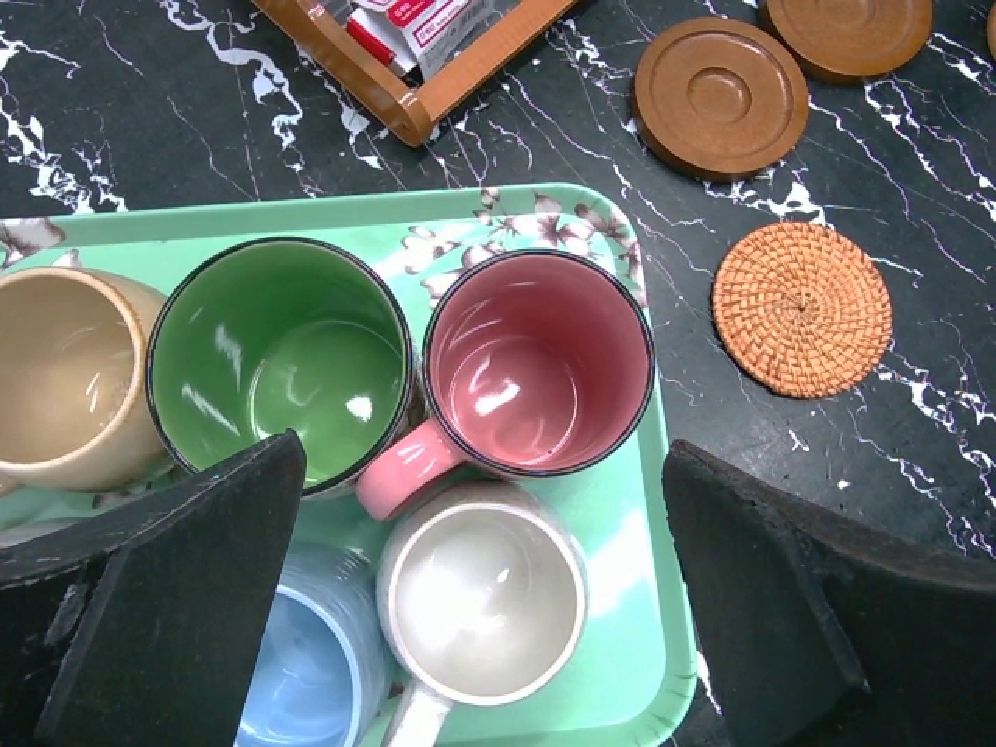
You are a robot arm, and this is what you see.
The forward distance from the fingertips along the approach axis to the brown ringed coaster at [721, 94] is 29.9 centimeters.
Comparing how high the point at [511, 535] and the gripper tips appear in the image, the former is lower.
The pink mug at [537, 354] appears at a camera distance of 33.2 centimeters.
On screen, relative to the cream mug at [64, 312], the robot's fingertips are lower.
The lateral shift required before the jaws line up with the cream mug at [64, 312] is 19.7 centimeters to the left.
